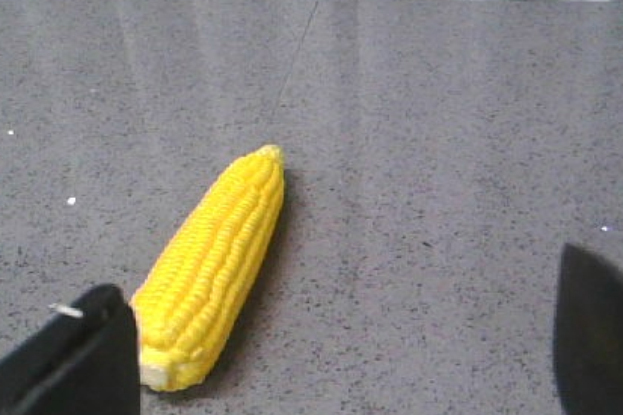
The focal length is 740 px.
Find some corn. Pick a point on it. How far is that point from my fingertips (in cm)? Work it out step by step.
Where the fingertips would meet: pixel (355, 332), depth ≈ 11.7 cm
Corn: pixel (187, 304), depth ≈ 34.3 cm
Forward = object depth - fingertip depth = 34.3 - 11.7 = 22.6 cm
Right of the fingertips ≈ -7.1 cm
Down from the fingertips ≈ 4.9 cm
Straight-line distance = sqrt(forward^2 + right^2 + down^2) = sqrt(22.6^2 + (-7.1)^2 + 4.9^2) = 24.2 cm
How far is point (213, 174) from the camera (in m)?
0.51
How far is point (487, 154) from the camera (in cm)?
51.6
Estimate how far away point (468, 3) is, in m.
0.73
